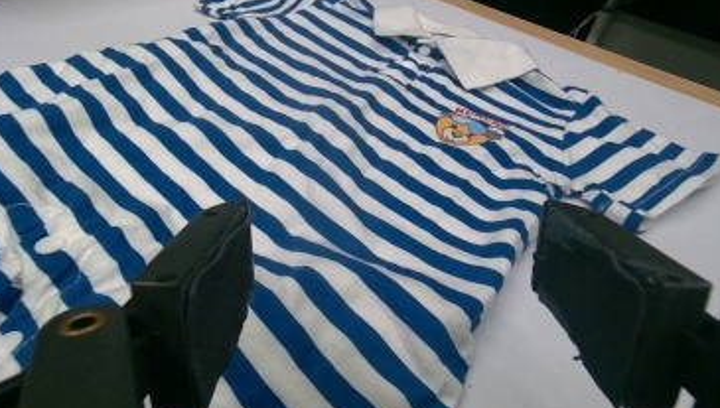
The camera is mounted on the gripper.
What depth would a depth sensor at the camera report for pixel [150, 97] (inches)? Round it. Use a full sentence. The distance between the camera and pixel [150, 97] comes out to 9 inches.
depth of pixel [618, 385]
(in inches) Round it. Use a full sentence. Seen from the camera, pixel [618, 385] lies at a depth of 3 inches.
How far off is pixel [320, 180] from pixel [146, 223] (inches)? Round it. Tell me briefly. Straight-line distance, pixel [146, 223] to pixel [320, 180]: 3 inches.
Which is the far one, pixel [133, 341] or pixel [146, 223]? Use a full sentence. Between pixel [133, 341] and pixel [146, 223], the greater distance from the camera belongs to pixel [146, 223].
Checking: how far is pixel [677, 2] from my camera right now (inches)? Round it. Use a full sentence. Judging by eye, pixel [677, 2] is 53 inches from the camera.
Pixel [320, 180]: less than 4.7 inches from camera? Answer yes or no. No
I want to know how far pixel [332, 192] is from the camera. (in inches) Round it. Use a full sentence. The distance between the lens and pixel [332, 192] is 8 inches.
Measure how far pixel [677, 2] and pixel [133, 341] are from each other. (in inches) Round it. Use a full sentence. In the real scene, pixel [677, 2] and pixel [133, 341] are separated by 70 inches, point to point.
